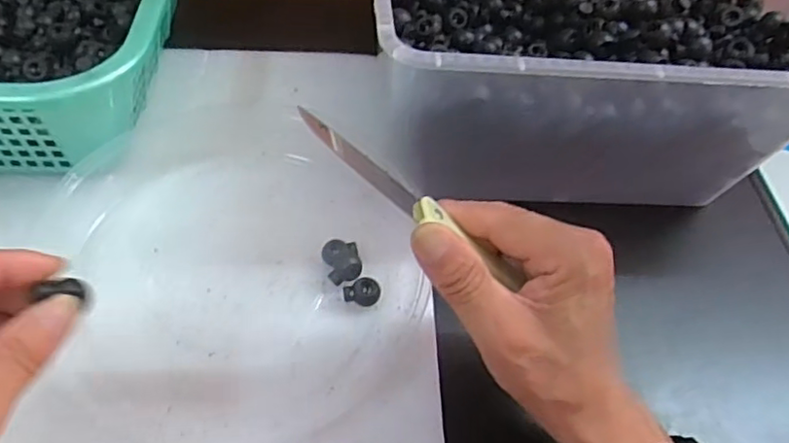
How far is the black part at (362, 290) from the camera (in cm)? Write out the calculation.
Edge pixels: (342, 292), (381, 292)
Real span ≈ 2.4 cm
Apparent span = 381 − 342 = 39 px
Focal length ≈ 610 px
Depth = focal length × real span ÷ apparent span = 610 × 2.4 ÷ 39 = 37.5 cm
